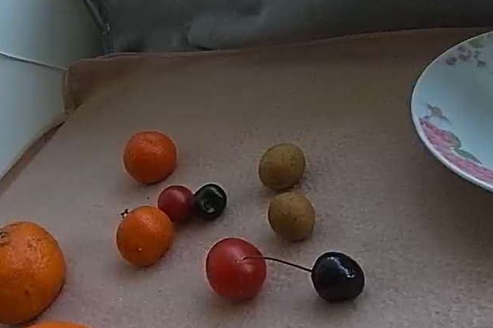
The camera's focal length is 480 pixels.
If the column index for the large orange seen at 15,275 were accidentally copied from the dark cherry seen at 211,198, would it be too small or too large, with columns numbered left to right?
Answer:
Too large.
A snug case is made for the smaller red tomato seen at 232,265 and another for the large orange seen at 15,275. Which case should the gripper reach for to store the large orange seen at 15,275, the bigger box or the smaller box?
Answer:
The bigger box.
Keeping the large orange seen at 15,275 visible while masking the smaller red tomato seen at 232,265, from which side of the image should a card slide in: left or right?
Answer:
Right.
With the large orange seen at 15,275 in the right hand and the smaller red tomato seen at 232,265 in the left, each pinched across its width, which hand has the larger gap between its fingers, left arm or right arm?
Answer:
Right arm.
